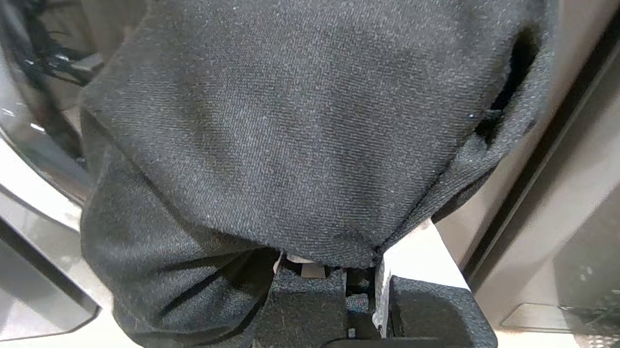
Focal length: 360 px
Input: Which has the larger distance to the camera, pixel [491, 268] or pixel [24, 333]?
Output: pixel [24, 333]
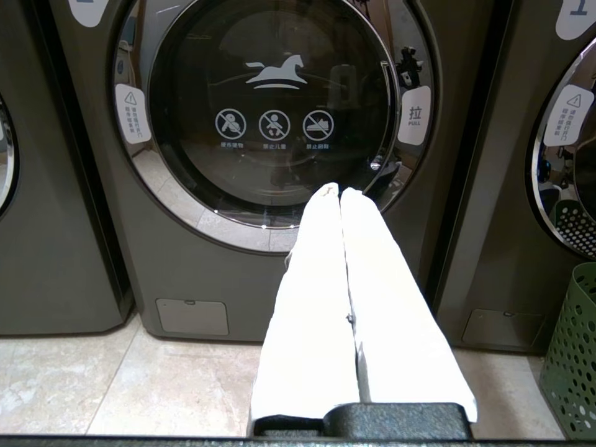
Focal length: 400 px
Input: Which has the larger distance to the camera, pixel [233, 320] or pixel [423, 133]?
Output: pixel [233, 320]
